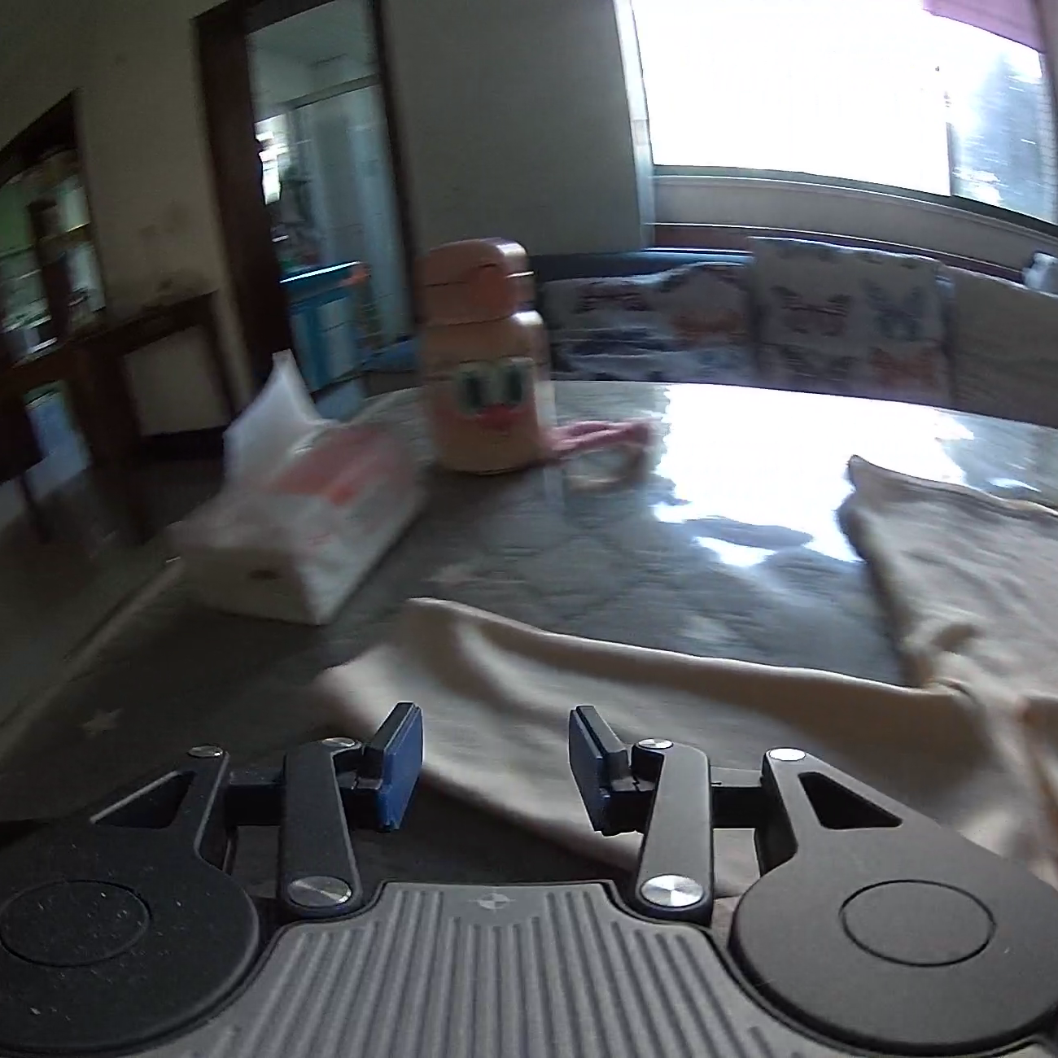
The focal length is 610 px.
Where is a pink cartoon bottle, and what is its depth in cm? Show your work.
Location: (489, 398)
Edge pixels: (421, 363), (547, 349)
Apparent span = √((547 − 421)² + (363 − 349)²) = 127 px
Physical span ≈ 8.2 cm
Depth = focal length × physical span / apparent span = 610 × 8.2 / 127 = 39.4 cm
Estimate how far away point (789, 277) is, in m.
1.429
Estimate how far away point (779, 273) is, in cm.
144.3
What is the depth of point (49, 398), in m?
3.148
